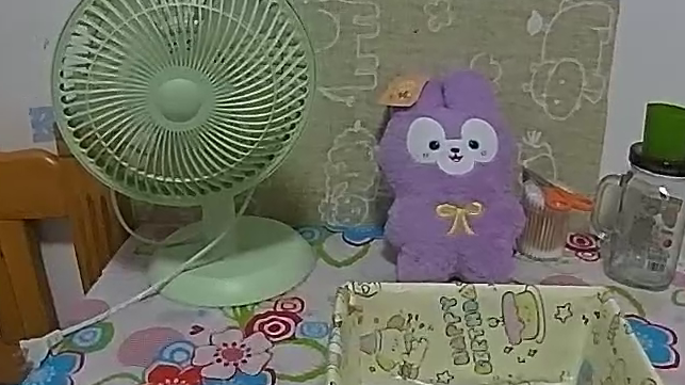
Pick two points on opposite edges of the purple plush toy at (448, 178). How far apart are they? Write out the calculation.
True size ≈ 12.9 cm
Edges: (389, 185), (515, 172)
Size in the image = √((515 - 389)² + (185 - 172)²) = 127 px
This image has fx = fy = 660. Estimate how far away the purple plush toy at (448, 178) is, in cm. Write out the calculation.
Distance from the camera = focal length · true size / size in the image = 660 · 12.9 / 127 = 67.0 cm
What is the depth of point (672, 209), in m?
0.610
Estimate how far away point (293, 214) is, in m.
0.783
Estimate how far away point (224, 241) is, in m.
0.662
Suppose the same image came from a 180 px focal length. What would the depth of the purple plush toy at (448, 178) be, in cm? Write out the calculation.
Distance from the camera = focal length · true size / size in the image = 180 · 12.9 / 127 = 18.3 cm
